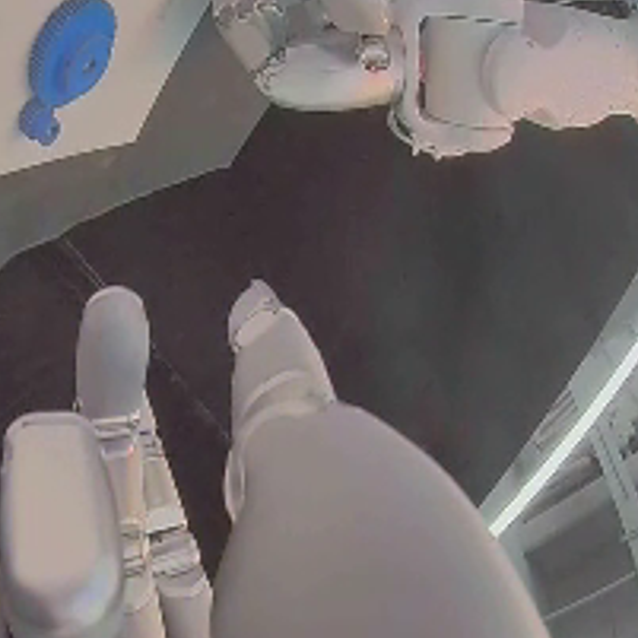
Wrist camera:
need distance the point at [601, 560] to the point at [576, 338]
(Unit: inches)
73.3
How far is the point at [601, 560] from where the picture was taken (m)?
2.173
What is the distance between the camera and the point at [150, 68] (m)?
0.337
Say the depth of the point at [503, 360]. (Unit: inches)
41.9
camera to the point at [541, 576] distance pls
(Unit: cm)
247.4
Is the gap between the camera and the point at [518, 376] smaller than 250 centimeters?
Yep
